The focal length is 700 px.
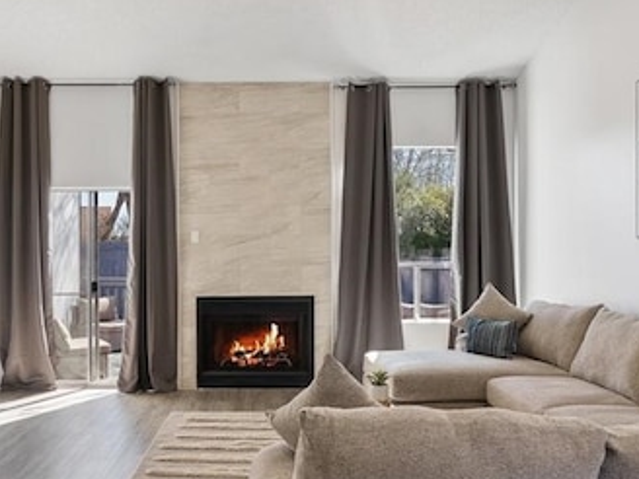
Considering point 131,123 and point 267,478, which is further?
point 131,123

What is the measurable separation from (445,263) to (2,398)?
13.5 feet

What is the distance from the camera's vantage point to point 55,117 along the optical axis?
634 centimetres

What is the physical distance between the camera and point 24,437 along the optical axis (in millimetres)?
4624

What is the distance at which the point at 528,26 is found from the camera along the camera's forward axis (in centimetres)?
572

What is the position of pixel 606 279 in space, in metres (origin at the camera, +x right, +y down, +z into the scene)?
(1.96, 0.27, 5.02)

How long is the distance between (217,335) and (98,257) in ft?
4.32

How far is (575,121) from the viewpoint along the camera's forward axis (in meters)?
5.46

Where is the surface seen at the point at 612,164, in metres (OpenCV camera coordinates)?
(1.95, -0.50, 4.89)

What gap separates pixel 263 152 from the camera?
6.38 metres

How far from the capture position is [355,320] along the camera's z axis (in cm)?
641

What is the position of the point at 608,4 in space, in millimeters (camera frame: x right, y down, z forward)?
(1930, -1579, 4920)

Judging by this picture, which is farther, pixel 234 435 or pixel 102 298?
pixel 102 298

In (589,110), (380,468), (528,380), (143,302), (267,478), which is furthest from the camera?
(143,302)

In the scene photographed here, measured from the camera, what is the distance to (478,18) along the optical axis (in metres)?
5.58

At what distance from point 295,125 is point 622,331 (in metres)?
3.36

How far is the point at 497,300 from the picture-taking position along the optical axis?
18.1ft

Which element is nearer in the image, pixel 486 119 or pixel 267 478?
pixel 267 478

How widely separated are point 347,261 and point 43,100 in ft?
10.3

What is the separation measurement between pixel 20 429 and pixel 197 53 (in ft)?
10.9

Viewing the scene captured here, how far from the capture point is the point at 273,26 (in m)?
5.60

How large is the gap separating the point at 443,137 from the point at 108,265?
333 cm

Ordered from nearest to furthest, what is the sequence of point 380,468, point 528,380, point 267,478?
point 380,468 → point 267,478 → point 528,380
